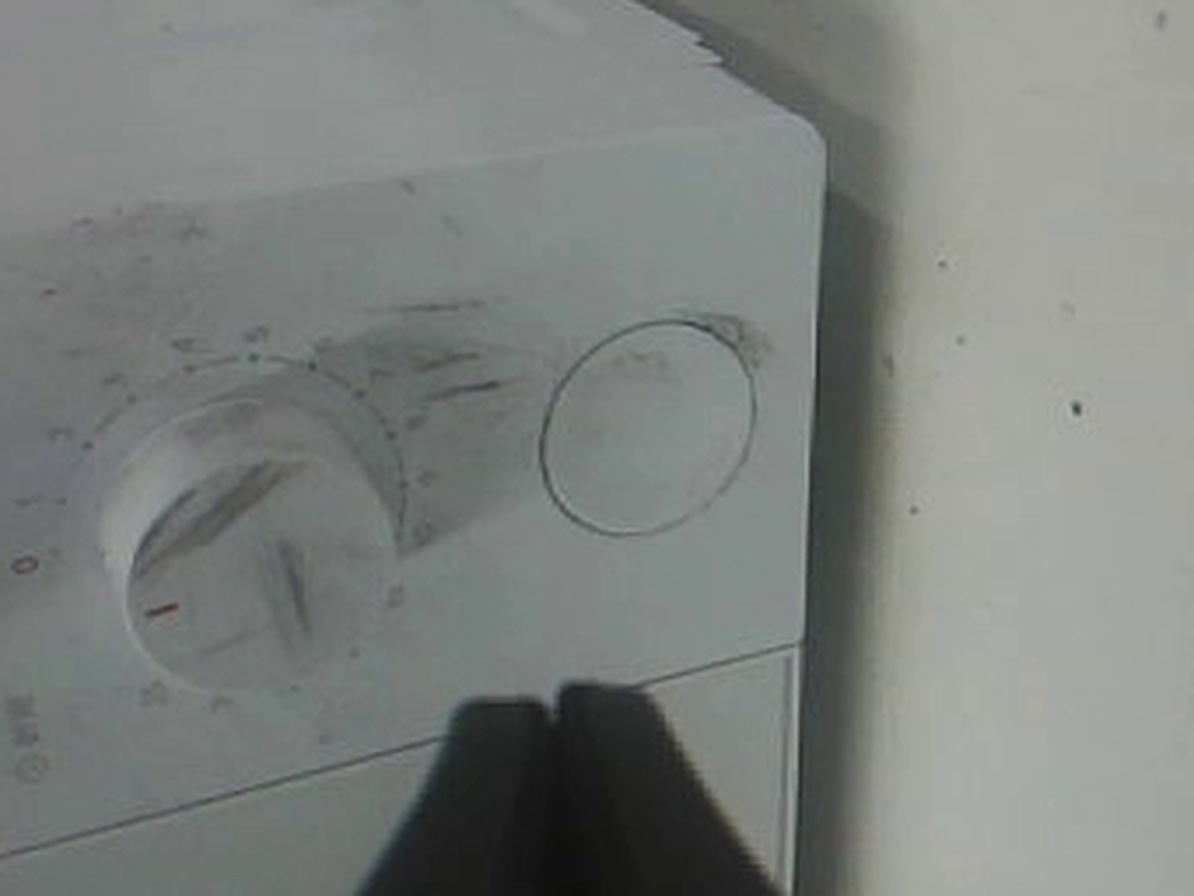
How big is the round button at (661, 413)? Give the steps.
Actual span ≈ 3.5 cm
Edges: (566, 510), (729, 346)
Span in the image = √((729 - 566)² + (510 - 346)²) = 231 px
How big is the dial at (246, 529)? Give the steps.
Actual span ≈ 3.9 cm
Edges: (200, 407), (301, 676)
Span in the image = √((301 - 200)² + (676 - 407)²) = 287 px
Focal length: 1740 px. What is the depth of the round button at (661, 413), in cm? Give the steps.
Depth = focal length · actual span / span in the image = 1740 · 3.5 / 231 = 26.4 cm
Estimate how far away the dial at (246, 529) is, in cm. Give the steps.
Depth = focal length · actual span / span in the image = 1740 · 3.9 / 287 = 23.6 cm
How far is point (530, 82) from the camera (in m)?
0.27
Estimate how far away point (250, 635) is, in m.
0.23
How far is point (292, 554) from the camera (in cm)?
23.1
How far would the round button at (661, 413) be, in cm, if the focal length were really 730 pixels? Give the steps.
Depth = focal length · actual span / span in the image = 730 · 3.5 / 231 = 11.1 cm
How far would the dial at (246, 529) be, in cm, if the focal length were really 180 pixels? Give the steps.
Depth = focal length · actual span / span in the image = 180 · 3.9 / 287 = 2.4 cm
